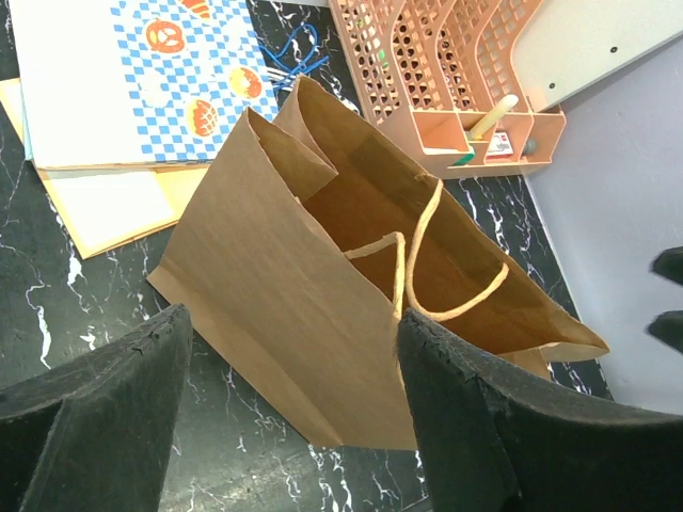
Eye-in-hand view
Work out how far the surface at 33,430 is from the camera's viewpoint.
About 5.8 centimeters
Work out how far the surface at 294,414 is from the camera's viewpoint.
About 46.9 centimeters
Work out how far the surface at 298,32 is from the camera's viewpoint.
About 67.5 centimeters
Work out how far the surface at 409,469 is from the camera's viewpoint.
About 55.3 centimeters
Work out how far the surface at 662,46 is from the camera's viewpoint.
About 67.3 centimeters
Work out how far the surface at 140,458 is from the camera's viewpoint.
About 9.9 centimeters
